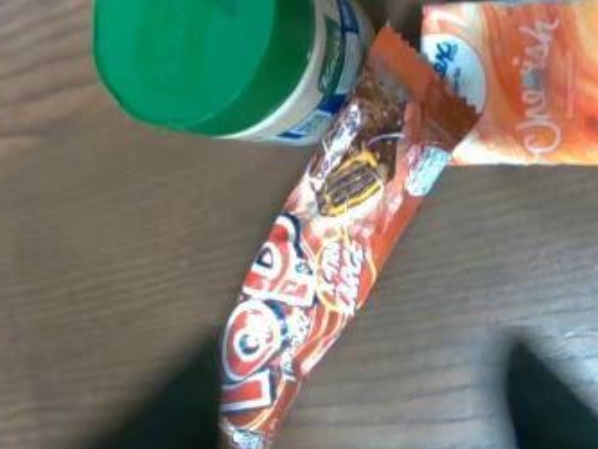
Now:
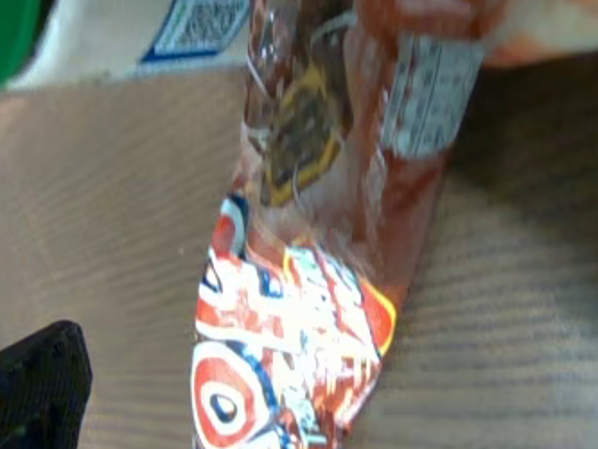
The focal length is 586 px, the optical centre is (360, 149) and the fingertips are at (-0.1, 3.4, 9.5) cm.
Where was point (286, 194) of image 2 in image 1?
[339, 210]
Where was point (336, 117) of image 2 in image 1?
[383, 174]
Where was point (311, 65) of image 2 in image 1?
[364, 151]
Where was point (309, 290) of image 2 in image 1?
[326, 268]
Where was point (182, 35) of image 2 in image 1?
[301, 127]
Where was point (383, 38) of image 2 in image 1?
[419, 145]
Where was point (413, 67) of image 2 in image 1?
[427, 158]
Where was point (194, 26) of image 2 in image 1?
[308, 124]
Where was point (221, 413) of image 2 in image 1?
[246, 348]
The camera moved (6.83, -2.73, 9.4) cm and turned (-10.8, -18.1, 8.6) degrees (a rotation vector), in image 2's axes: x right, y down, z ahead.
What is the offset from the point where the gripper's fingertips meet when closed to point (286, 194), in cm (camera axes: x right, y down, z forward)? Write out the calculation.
Match in image 1: (339, 210)
Lens distortion: small
Without the rotation = (339, 210) rotated by (10.8, 18.1, -8.6) degrees = (530, 87)
Shift in x = 530 - 286 = 244 px
Pixels from centre = 530 - 360 = 170 px
Depth = (focal length · move right - pixels from centre · move ahead) / shift = (586 · 6.83 - 170 · 9.4) / 244 = (4002.38 - 1598) / 244 = 2404.38 / 244 = 9.9 cm
Right of the camera = (x - centre x) · depth / focal length = (286 - 360) · 9.9 / 586 = -1.3 cm
Down from the camera = (y - centre y) · depth / focal length = (194 - 149) · 9.9 / 586 = 0.8 cm
Offset = (right, down, depth) - fingertips = (-1.3, 0.8, 9.9) - (-0.1, 3.4, 9.5) = (-1.2, -2.6, 0.4) cm
Between the fingers? no
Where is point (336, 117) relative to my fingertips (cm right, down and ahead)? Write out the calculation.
Match in image 1: (383, 174)
Lens distortion: small
Without the rotation = (383, 174) rotated by (10.8, 18.1, -8.6) degrees = (574, 42)
Shift in x = 574 - 336 = 238 px
Pixels from centre = 574 - 360 = 214 px
Depth = (focal length · move right - pixels from centre · move ahead) / shift = (586 · 6.83 - 214 · 9.4) / 238 = (4002.38 - 2011.6) / 238 = 1990.78 / 238 = 8.4 cm
Right of the camera = (x - centre x) · depth / focal length = (336 - 360) · 8.4 / 586 = -0.3 cm
Down from the camera = (y - centre y) · depth / focal length = (117 - 149) · 8.4 / 586 = -0.5 cm
Offset = (right, down, depth) - fingertips = (-0.3, -0.5, 8.4) - (-0.1, 3.4, 9.5) = (-0.2, -3.9, -1.1) cm
Between the fingers? no
